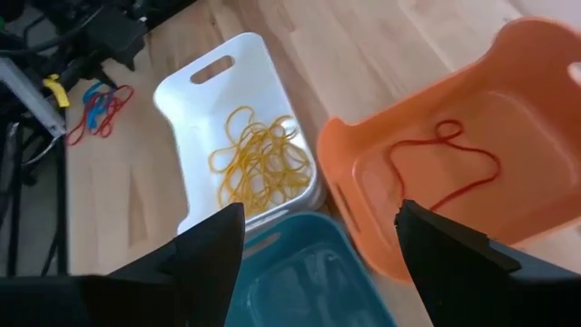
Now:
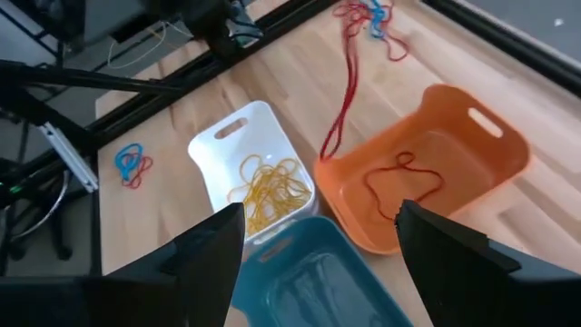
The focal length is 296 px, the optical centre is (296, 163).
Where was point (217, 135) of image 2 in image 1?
[194, 79]
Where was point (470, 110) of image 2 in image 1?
[572, 65]
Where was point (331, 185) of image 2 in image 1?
[340, 160]
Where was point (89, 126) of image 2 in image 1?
[55, 55]
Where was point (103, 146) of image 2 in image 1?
[72, 80]
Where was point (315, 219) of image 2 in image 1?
[311, 217]
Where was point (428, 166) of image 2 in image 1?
[482, 144]
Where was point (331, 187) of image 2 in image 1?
[340, 163]
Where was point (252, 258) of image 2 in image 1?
hidden
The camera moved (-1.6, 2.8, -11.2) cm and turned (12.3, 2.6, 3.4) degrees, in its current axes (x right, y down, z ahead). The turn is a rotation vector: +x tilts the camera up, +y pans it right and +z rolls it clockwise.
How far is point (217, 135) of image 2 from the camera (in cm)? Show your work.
In image 1: (194, 79)
Lens distortion: small
Corrected for the turn = (194, 79) rotated by (-12.3, -2.6, -3.4) degrees = (180, 150)
Disparity in x = 180 - 217 = -37 px
Pixels from centre = 180 - 296 = -116 px
Depth = (focal length · move right - pixels from centre · move ahead) / disparity = (296 · (-1.6) - (-116) · (-11.2)) / (-37) = (-473.6 - 1299.2) / (-37) = -1772.8 / (-37) = 47.9 cm
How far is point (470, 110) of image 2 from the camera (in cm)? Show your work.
In image 1: (572, 65)
Lens distortion: small
Corrected for the turn = (572, 65) rotated by (-12.3, -2.6, -3.4) degrees = (531, 120)
Disparity in x = 531 - 470 = 61 px
Pixels from centre = 531 - 296 = 235 px
Depth = (focal length · move right - pixels from centre · move ahead) / disparity = (296 · (-1.6) - 235 · (-11.2)) / 61 = (-473.6 - (-2632)) / 61 = 2158.4 / 61 = 35.4 cm
